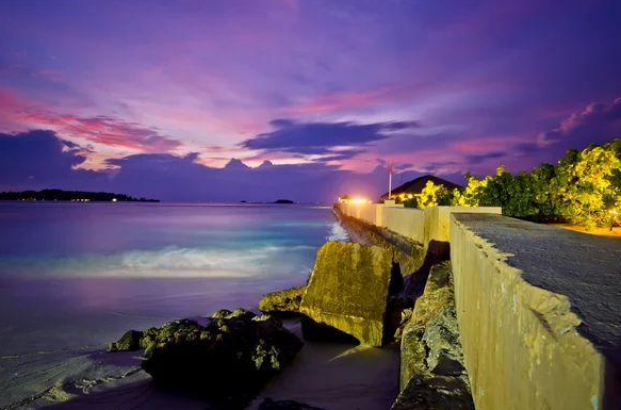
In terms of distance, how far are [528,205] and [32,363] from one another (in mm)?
14086

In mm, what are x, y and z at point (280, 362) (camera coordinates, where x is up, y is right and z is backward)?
(-2122, -400, -5076)

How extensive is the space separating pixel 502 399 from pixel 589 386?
2.70ft

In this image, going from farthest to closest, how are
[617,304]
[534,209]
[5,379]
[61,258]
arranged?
[61,258], [534,209], [5,379], [617,304]

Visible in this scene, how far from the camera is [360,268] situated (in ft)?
21.1

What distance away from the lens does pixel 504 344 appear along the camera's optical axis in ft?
4.46

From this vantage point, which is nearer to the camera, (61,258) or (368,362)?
(368,362)

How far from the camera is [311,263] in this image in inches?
706

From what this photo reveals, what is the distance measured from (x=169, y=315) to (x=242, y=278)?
5185 mm

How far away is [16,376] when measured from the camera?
18.8 feet

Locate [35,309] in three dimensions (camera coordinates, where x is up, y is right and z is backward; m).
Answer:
(-2.77, -7.27, -10.05)

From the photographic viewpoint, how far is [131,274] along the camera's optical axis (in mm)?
15137

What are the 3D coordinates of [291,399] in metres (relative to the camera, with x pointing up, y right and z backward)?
(-2.34, -0.23, -4.52)

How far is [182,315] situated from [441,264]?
6282 mm

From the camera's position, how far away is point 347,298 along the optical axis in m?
6.19

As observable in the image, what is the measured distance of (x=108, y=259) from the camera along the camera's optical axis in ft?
62.8

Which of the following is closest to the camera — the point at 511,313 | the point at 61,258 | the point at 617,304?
the point at 617,304

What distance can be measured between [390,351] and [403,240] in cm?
640

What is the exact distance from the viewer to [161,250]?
22.6 meters

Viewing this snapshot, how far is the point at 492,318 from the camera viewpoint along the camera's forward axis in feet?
5.20

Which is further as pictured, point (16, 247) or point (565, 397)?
point (16, 247)

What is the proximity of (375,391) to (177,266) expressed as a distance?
555 inches

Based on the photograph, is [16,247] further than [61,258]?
Yes
